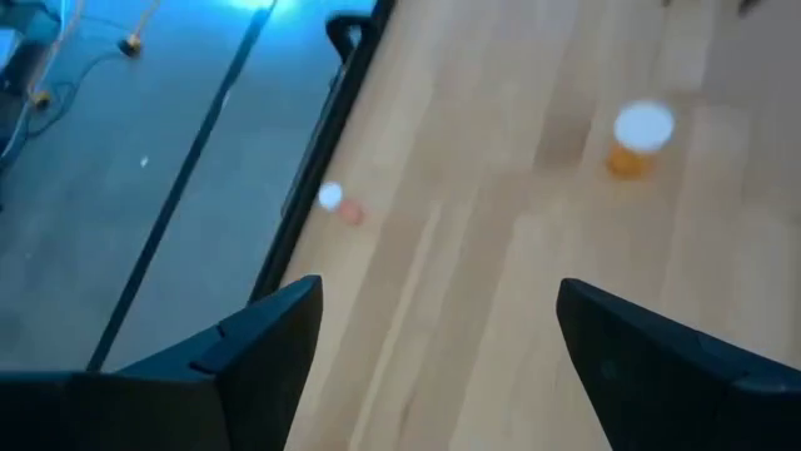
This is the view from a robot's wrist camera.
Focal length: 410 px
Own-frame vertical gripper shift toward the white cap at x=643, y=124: Up.
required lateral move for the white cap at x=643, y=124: Right.
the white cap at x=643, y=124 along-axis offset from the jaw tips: 26 centimetres.
